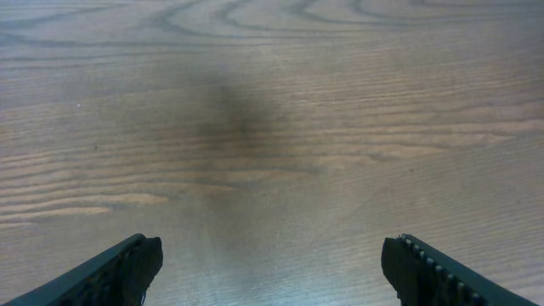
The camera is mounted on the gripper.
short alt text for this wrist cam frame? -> Black gripper fingers over bare wood-grain surface
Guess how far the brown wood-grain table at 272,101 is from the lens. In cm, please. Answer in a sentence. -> The depth at the brown wood-grain table at 272,101 is 35.4 cm.
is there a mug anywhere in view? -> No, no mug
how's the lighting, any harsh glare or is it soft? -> Soft, with a faint dark shadow mid-frame
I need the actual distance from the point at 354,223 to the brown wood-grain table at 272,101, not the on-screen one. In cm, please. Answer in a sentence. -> Going straight from the point at 354,223 to the brown wood-grain table at 272,101 covers 17.8 cm.
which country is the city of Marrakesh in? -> Marrakesh is in Morocco.
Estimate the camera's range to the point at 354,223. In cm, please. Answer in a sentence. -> The z-distance from the camera to the point at 354,223 is 31.2 cm.
